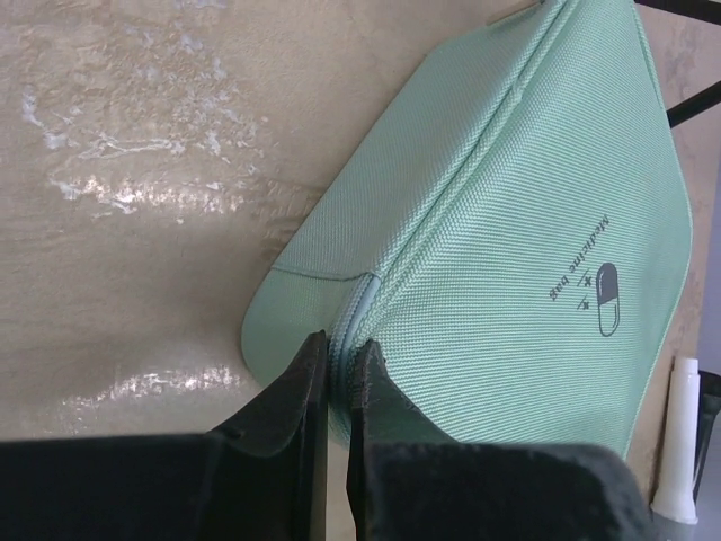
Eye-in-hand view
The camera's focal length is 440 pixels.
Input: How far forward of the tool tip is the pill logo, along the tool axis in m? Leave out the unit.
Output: 0.059
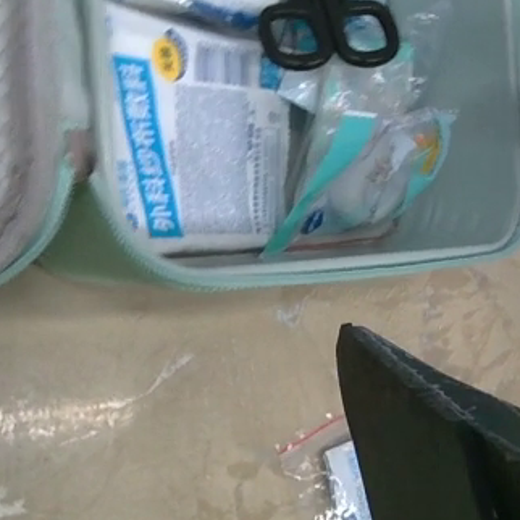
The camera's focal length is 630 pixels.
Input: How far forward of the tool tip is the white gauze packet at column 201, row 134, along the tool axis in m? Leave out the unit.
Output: 0.125
